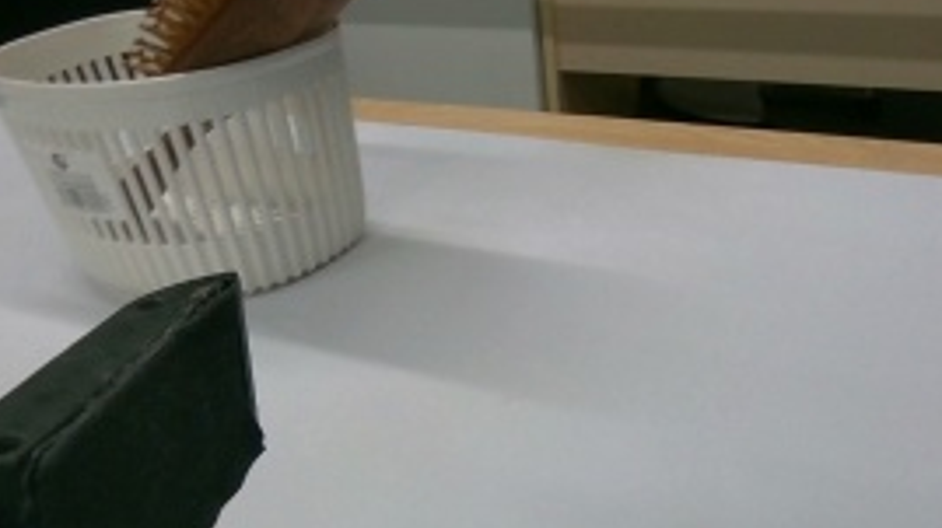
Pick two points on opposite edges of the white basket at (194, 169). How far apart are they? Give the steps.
Actual size ~ 13.1 cm
Edges: (31, 175), (350, 128)
Size in the image = sqrt((350 - 31)**2 + (175 - 128)**2) = 322 px
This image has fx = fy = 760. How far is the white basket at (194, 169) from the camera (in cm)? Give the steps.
Distance = focal length * actual size / size in the image = 760 * 13.1 / 322 = 30.9 cm
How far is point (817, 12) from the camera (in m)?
1.33
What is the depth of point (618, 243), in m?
0.35
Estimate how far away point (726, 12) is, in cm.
139.8
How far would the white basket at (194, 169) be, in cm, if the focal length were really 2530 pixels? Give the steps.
Distance = focal length * actual size / size in the image = 2530 * 13.1 / 322 = 102.9 cm
